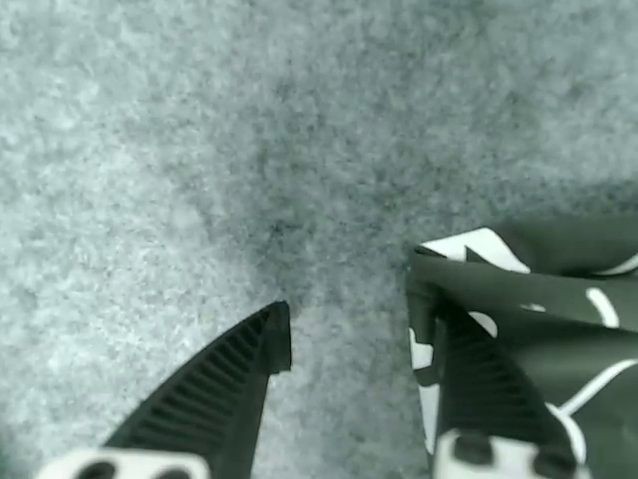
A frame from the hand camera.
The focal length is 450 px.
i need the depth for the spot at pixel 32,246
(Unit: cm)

Roughly 11.8 centimeters

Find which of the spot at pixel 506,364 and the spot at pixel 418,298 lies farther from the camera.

The spot at pixel 418,298

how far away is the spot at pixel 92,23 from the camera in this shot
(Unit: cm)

Roughly 10.1 centimeters

